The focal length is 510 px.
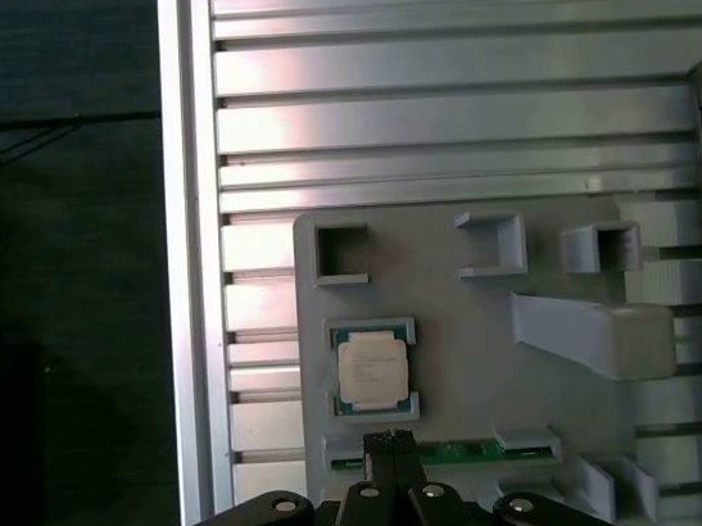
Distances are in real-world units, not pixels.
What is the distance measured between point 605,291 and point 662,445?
112mm

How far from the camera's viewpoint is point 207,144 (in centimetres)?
34.5

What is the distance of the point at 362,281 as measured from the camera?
0.297 metres

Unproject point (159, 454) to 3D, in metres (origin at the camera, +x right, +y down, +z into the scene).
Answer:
(-0.442, 0.444, 1.184)

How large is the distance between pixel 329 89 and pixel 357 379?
0.635 feet

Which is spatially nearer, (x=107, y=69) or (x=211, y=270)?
(x=211, y=270)

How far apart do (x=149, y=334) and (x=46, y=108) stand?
60.2 cm

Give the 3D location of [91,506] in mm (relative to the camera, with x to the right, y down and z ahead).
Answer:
(-599, 563, 1184)

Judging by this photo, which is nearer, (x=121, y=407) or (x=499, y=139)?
(x=499, y=139)

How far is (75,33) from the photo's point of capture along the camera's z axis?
1.229m

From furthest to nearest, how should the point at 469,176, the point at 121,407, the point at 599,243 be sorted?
the point at 121,407, the point at 469,176, the point at 599,243

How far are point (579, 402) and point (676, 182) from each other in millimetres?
163

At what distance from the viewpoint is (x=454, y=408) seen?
33.2cm

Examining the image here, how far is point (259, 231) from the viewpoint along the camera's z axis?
344mm

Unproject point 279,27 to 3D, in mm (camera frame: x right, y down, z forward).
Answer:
(-49, -162, 348)

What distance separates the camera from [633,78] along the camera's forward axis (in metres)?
0.343

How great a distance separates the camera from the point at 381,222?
0.336m

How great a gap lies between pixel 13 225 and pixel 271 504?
136.4 cm

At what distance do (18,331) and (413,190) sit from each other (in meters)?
1.204

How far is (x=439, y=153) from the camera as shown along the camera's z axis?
13.56 inches

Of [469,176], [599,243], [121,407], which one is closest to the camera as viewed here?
[599,243]

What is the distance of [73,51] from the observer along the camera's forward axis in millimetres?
1227
